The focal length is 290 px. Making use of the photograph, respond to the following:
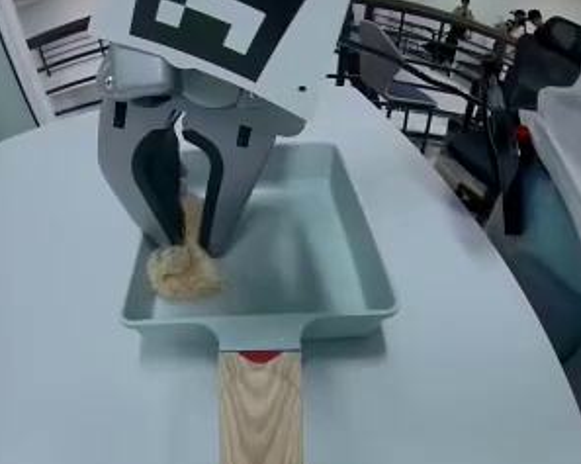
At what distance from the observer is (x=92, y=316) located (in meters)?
0.18

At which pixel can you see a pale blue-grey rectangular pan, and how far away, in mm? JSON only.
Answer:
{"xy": [308, 237], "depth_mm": 251}

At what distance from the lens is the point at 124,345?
16.3 cm

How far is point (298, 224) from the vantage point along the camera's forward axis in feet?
0.86

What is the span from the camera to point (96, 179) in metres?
0.31

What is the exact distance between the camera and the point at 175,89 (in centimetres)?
12.8

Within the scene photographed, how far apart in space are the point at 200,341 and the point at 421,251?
0.20m

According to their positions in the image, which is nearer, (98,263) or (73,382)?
(73,382)

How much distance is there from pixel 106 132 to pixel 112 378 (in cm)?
14.5

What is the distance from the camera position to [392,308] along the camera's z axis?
0.534 feet

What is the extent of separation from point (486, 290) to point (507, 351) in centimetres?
5.7

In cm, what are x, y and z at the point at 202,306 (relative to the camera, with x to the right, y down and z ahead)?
(-6.0, 4.8, 18.9)

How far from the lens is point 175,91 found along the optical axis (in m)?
0.13

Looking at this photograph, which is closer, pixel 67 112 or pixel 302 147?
pixel 302 147

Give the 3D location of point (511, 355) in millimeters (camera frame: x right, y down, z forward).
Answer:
(168, 78, 182)

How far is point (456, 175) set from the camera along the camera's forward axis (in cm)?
155.6

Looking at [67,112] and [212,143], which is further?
[67,112]

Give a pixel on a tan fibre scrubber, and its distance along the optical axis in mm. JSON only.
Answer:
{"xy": [186, 271], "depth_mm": 189}

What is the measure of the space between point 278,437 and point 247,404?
1.9 centimetres
